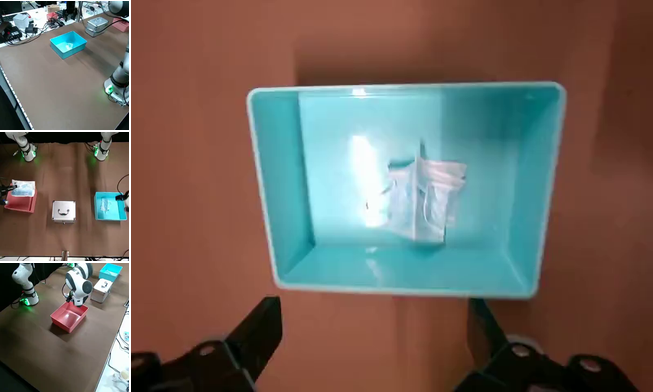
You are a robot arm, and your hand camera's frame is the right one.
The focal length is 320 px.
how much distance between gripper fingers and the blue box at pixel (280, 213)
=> 28.6 cm
